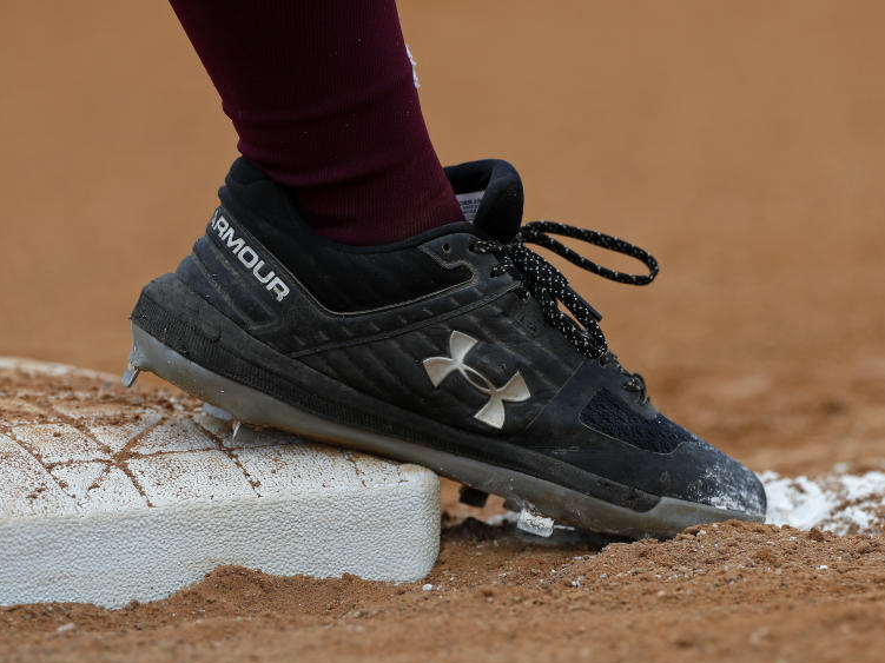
- range to the black baseball cleat: 682 millimetres.
- sensor-to-shoe sole distance: 697 millimetres.
- the surface at (428, 522) camera depth: 686 millimetres.
- the surface at (457, 302) distance from lens: 681 millimetres.
